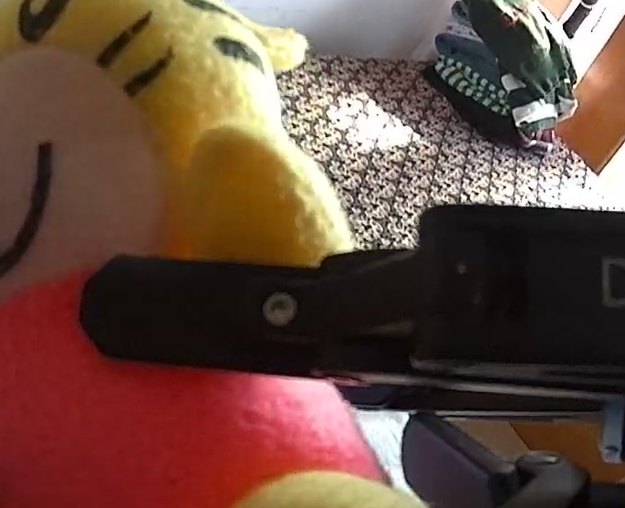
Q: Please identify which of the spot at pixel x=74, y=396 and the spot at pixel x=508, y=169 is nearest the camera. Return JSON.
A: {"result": "spot at pixel x=74, y=396"}
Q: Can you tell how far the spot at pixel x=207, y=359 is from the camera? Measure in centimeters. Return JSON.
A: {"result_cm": 11}
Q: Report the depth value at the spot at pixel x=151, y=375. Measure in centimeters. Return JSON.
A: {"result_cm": 11}
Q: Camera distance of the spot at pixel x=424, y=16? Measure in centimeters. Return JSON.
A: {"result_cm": 126}
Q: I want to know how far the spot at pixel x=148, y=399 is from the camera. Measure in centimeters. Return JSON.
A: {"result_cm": 11}
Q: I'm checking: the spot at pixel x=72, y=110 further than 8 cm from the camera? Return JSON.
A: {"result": true}
